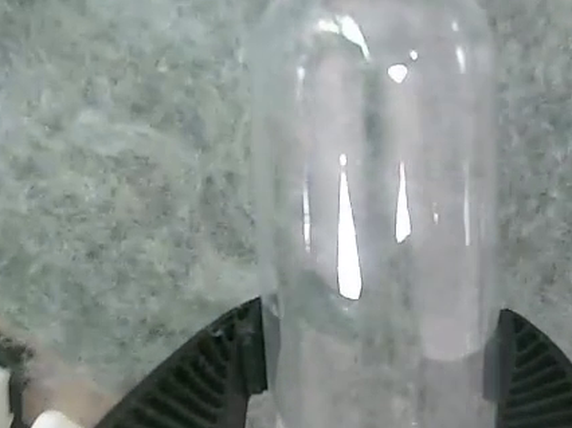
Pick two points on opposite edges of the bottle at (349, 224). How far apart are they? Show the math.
Physical span ≈ 6.2 cm
Edges: (256, 227), (495, 220)
Apparent span = √((495 − 256)² + (227 − 220)²) = 239 px
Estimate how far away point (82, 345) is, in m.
0.172
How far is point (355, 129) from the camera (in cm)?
13.2
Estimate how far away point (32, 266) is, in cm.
16.3
